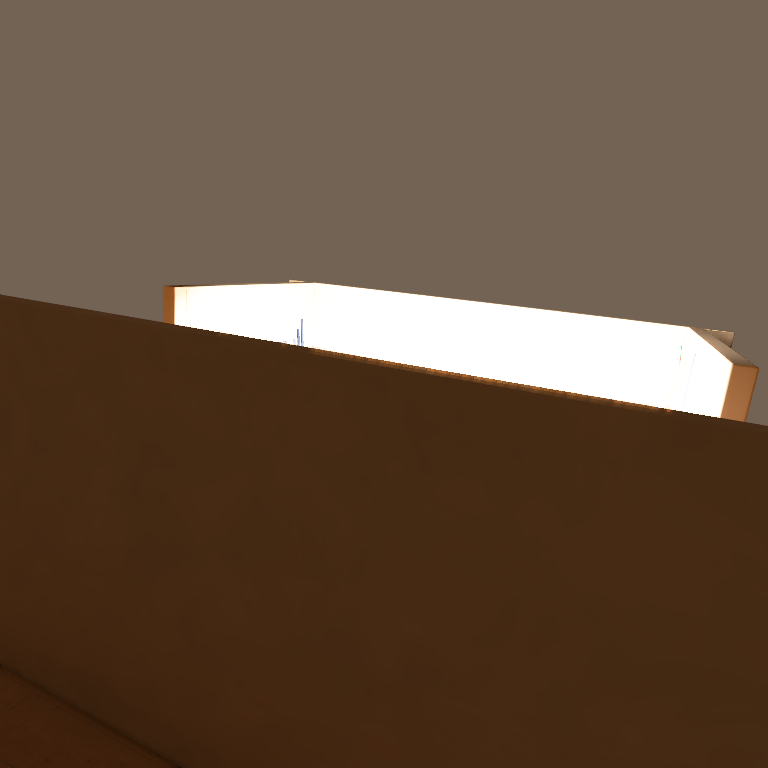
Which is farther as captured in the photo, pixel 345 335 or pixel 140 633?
pixel 345 335

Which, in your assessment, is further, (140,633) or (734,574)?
(140,633)

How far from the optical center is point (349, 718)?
1824mm

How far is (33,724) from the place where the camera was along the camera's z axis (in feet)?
7.834

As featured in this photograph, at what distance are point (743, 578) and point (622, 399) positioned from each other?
9.222ft

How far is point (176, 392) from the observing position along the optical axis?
1867 mm

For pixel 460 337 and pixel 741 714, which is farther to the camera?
pixel 460 337

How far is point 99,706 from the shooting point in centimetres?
240.6

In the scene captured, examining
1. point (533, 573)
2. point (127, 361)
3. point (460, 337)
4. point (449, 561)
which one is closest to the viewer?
point (533, 573)

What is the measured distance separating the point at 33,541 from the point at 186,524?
93.9cm

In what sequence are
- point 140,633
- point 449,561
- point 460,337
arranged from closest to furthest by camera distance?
point 449,561
point 140,633
point 460,337

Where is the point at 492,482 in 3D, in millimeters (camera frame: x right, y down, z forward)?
(295, 268, 1461)

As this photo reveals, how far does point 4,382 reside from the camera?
2248mm

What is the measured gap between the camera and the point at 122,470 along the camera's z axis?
6.738ft

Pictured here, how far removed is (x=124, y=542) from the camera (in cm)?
212.7

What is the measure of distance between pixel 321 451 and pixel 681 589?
40.57 inches

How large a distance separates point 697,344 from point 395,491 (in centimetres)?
240.3

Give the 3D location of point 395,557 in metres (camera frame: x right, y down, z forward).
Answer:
(0.035, 0.527, 1.631)

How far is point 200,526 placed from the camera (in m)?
1.941

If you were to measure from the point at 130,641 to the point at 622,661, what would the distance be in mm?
1898

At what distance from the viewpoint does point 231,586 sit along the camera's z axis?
1.934m

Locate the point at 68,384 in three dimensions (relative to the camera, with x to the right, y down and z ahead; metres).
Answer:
(-1.226, 0.002, 2.087)

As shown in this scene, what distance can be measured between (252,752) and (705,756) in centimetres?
155.8
